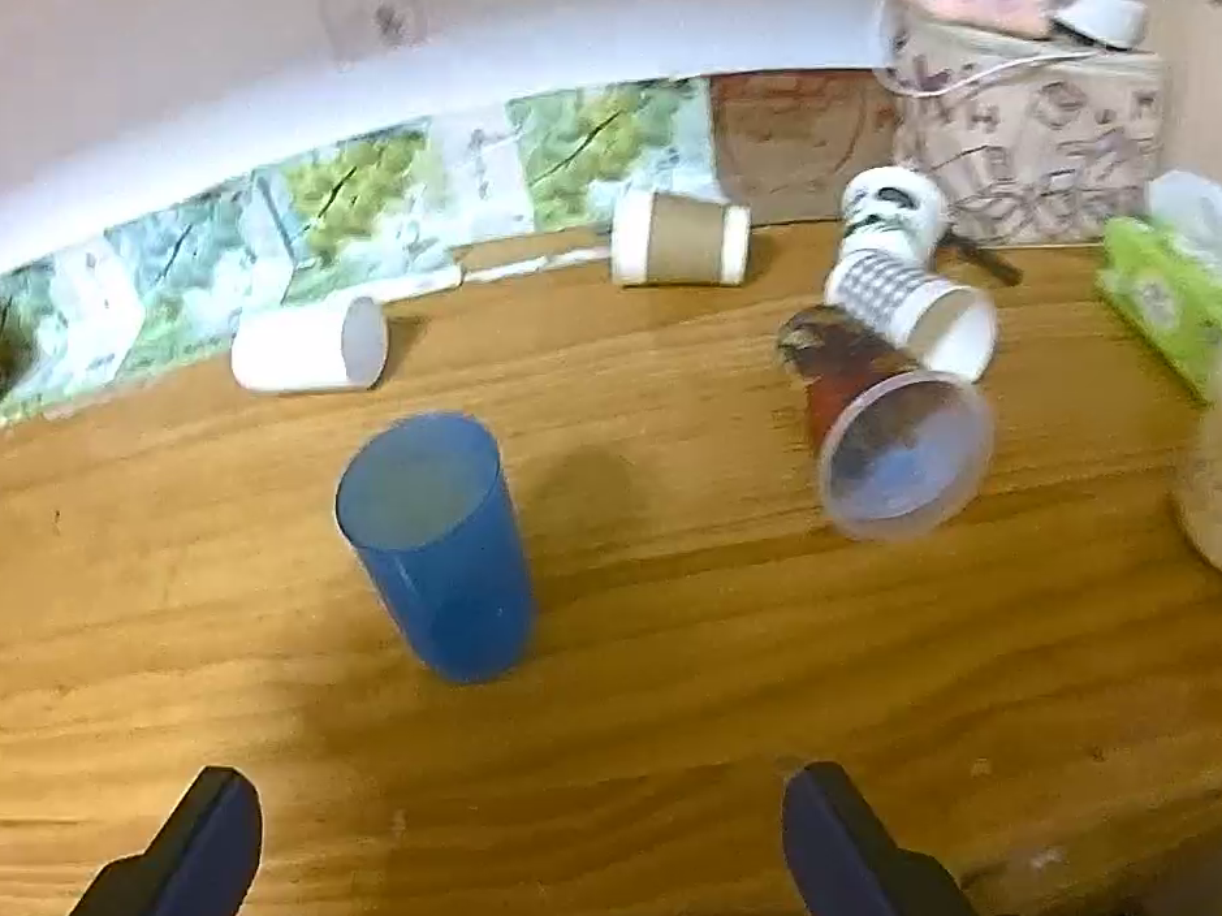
(1) Would the blue cup located at <441, 538> lead if the blue cup located at <441, 538> and the paper cup located at <681, 238> got reeled in toward the camera together?
Options: no | yes
Solution: yes
(2) For someone standing opposite the camera and facing it, is the patterned cup located at <889, 443> to their right or left of the paper cup located at <681, 238>?
Options: right | left
Solution: left
(3) If a sideways scanning beam hits the blue cup located at <441, 538> after the patterned cup located at <889, 443>, is it travelling toward the right or left?
Options: right | left
Solution: left
(4) If this shot were displayed mirrored, like a selfie preview, is the paper cup located at <681, 238> on the right or left of the blue cup located at <441, 538>?
Options: left | right
Solution: left
(5) If the image is covered over from the top downward, is the blue cup located at <441, 538> hidden before the printed white cup located at <910, 298>?
Options: no | yes
Solution: no
